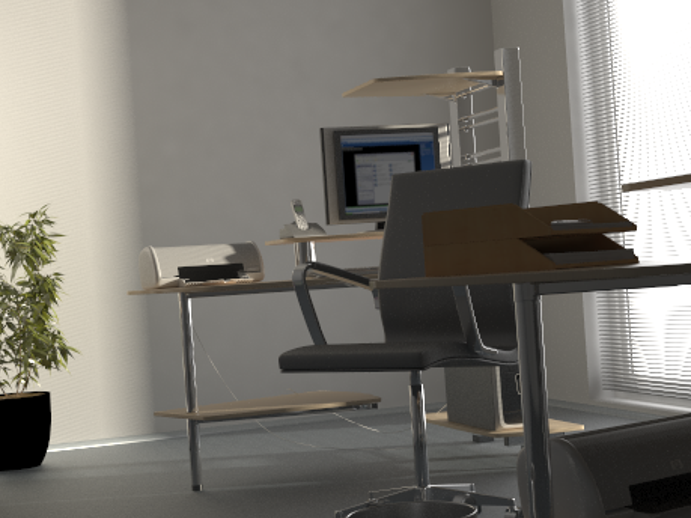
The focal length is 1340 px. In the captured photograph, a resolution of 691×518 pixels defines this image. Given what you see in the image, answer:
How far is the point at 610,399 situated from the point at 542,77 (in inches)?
64.3

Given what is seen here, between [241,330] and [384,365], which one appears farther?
[241,330]

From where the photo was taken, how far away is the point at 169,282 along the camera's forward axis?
493 cm

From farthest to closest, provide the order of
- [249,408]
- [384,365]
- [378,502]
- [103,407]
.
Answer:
[103,407] > [249,408] > [378,502] > [384,365]

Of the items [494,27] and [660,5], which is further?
[494,27]

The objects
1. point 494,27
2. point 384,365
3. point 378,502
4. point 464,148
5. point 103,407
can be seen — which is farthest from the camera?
point 494,27

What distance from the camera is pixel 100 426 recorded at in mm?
6432

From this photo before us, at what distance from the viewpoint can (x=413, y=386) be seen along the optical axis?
3.80 m

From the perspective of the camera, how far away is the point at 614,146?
6180 mm

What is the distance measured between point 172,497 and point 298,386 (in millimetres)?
2081

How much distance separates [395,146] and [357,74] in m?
1.77

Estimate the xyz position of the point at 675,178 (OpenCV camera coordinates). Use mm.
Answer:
(620, -151, 2483)

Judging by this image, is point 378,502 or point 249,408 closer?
point 378,502

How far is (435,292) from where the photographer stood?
3.97 metres

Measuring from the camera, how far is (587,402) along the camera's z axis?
6388 mm

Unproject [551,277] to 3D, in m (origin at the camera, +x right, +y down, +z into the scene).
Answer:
(0.31, 0.03, 2.01)

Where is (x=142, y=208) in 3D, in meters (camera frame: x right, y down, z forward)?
(-0.98, -0.24, 6.53)

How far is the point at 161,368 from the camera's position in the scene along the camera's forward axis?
257 inches

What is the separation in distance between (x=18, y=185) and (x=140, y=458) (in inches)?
57.5

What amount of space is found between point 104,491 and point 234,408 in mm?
587

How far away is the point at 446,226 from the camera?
7.73 ft

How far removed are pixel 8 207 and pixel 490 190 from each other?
3.11m

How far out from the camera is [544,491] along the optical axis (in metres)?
2.17
